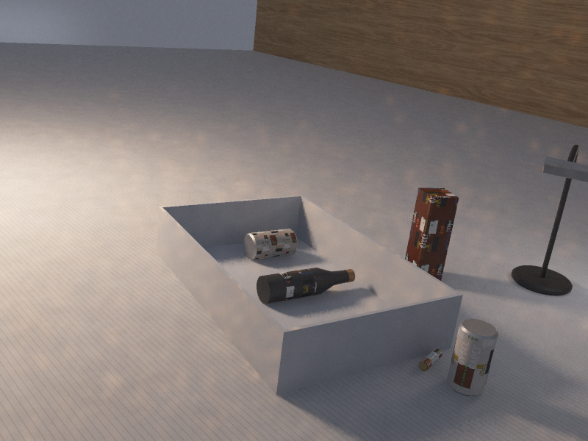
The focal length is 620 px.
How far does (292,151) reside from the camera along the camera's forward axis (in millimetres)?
2601

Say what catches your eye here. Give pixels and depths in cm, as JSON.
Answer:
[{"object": "can", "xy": [472, 357], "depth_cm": 105.2}, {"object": "box", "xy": [431, 229], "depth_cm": 146.0}, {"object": "bottle", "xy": [299, 284], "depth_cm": 131.4}, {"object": "battery", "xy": [430, 359], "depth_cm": 114.7}]

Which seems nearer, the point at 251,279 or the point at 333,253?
the point at 251,279

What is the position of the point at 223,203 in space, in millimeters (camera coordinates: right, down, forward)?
(-177, -41, 1533)

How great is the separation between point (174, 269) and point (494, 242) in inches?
38.21

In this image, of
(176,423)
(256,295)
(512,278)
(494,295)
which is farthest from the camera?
(512,278)

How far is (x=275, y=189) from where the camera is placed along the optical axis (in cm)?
207.8

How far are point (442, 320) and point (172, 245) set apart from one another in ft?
2.017

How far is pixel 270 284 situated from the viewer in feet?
4.206

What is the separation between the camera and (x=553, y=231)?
4.997 ft

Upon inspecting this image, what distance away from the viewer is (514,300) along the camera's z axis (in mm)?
1466

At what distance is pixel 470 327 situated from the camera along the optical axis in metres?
1.062

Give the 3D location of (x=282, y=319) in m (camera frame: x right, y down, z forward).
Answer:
(-0.023, 0.202, 1.256)

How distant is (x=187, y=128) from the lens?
276.6 centimetres

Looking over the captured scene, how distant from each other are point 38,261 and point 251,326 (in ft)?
1.936

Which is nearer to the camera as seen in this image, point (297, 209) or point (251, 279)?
point (251, 279)

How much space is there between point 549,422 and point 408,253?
583 millimetres

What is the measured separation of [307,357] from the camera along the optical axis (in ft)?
3.379
